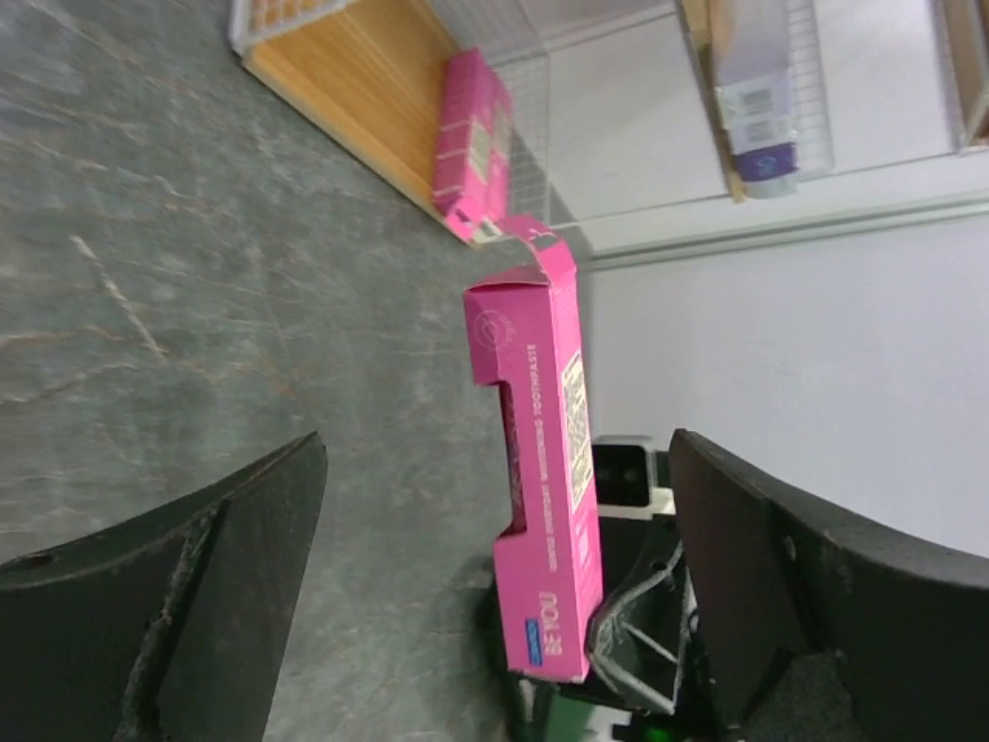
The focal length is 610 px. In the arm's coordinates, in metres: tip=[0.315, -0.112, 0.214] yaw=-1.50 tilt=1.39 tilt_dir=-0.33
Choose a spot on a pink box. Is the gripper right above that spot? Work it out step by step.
Pink box: at (461, 173)
Where the gripper would land: (27, 479)
Gap right in the picture ≈ 0.251 m
Gap up in the picture ≈ 0.267 m
Picture right, in the arm's axes = (cos(yaw), sin(yaw)) = (cos(-1.50), sin(-1.50)) = (0.071, -0.997)
Picture up, in the arm's axes = (-sin(yaw), cos(yaw)) = (0.997, 0.071)
Move = gap right × picture right + gap up × picture up = 0.251 × (0.071, -0.997) + 0.267 × (0.997, 0.071) = (0.284, -0.231) m
Goal = tip + move = (0.315, -0.112) + (0.284, -0.231) = (0.599, -0.343) m
Distance to move = √(0.284² + (-0.231)²) = 0.366 m
Lined up (within 0.02 m)? 0.366 ≥ 0.02, so no
